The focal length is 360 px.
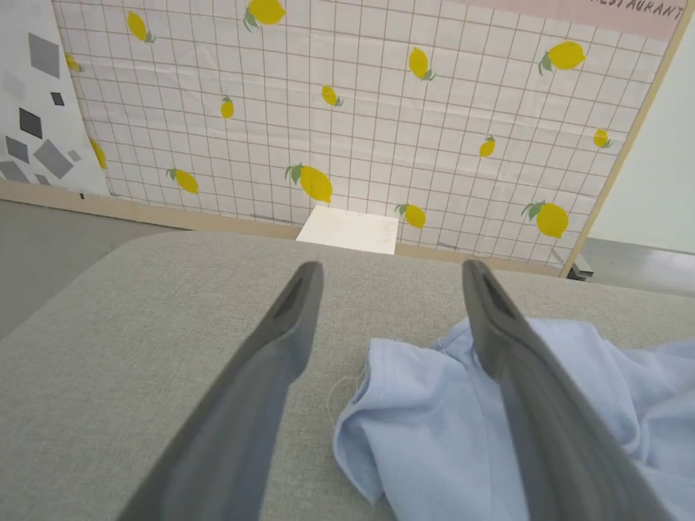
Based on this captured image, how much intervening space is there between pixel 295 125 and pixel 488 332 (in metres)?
0.798

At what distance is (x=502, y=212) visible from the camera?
831 millimetres

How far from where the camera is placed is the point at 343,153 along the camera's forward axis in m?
0.815

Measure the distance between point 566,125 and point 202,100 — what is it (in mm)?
795

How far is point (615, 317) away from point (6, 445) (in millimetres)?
473

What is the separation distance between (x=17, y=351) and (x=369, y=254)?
303 millimetres

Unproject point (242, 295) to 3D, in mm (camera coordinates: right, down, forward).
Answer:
(-91, 30, 320)

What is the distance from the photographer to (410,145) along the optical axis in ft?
2.544

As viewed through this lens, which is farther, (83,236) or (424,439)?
(83,236)

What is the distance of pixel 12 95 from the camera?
0.862 m

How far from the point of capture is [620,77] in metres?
0.625

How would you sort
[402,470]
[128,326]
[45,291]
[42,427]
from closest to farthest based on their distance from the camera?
1. [402,470]
2. [42,427]
3. [128,326]
4. [45,291]

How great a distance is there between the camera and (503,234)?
0.863 m

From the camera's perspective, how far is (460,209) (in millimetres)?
846

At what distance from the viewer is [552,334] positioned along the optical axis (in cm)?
24.0

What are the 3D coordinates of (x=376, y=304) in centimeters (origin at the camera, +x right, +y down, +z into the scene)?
(2.7, 3.8, 31.2)

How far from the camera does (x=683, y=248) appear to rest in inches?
38.93

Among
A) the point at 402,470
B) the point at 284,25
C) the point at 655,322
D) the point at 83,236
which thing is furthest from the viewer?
the point at 83,236

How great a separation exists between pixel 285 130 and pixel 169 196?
1.269 feet

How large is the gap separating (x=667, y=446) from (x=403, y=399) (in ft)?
0.540

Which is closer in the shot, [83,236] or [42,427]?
[42,427]

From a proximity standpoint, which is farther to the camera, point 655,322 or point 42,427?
point 655,322

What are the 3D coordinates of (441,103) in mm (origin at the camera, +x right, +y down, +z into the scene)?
(199, -333, 713)
